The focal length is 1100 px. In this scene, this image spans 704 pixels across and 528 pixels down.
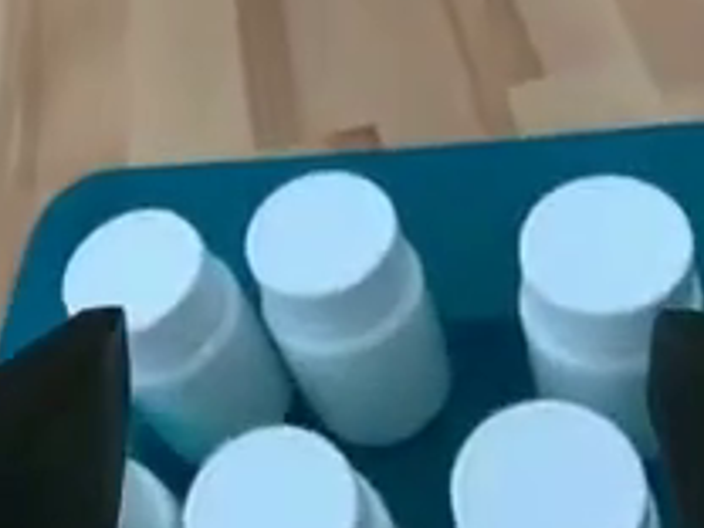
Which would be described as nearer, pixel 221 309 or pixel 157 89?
pixel 221 309

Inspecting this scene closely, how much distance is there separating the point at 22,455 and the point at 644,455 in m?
0.22

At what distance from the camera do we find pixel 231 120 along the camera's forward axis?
0.42 meters

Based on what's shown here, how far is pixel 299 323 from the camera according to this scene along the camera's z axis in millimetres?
262

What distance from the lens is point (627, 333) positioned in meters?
0.24

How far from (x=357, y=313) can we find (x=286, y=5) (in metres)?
0.23

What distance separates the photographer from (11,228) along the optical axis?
1.354 feet

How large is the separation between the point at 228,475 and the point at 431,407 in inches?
3.24

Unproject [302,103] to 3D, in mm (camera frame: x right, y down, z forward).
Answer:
(-20, -63, 423)

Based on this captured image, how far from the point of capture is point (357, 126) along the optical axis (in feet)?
1.34

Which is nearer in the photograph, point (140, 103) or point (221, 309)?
point (221, 309)

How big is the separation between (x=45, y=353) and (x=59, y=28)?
41.9 cm

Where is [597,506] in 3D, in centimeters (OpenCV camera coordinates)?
(4.5, 4.5, 21.2)

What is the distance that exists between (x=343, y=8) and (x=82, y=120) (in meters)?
0.12

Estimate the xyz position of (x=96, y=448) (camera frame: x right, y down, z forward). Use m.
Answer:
(-0.021, 0.015, 0.090)

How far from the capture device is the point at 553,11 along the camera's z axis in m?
0.42

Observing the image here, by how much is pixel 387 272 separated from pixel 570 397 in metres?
0.05

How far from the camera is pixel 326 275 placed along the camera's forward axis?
0.26 meters

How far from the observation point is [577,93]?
1.294 feet

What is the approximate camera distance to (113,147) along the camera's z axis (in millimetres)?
430
